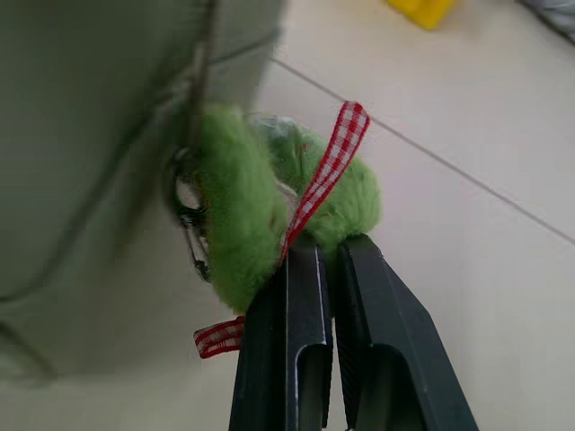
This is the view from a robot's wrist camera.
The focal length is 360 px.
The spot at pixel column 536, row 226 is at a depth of 240 millimeters.
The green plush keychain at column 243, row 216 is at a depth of 73 millimeters.
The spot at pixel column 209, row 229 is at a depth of 74 millimeters.
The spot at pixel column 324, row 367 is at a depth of 61 millimeters.
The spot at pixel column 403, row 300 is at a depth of 67 millimeters.
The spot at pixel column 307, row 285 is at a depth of 68 millimeters.
